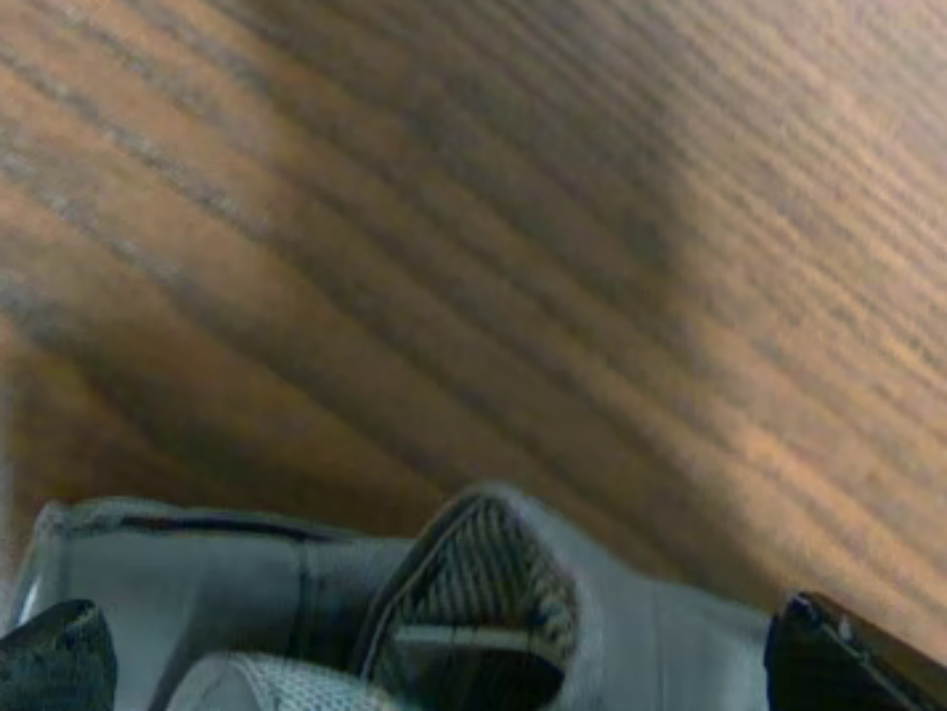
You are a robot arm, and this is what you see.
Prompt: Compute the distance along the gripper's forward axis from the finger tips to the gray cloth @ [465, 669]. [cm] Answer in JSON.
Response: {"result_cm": 2.8}

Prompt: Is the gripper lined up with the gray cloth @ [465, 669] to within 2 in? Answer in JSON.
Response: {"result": true}

